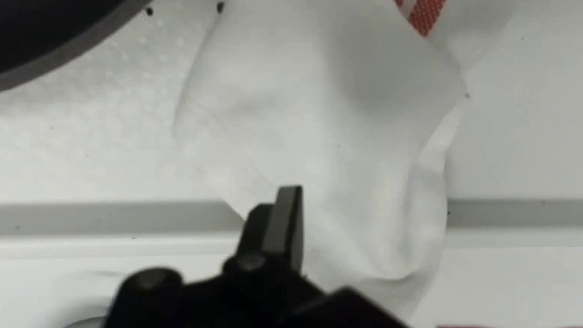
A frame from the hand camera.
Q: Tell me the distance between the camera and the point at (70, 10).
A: 0.222 meters
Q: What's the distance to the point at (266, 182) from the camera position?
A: 0.276 meters
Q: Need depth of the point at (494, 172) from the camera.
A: 0.307 meters
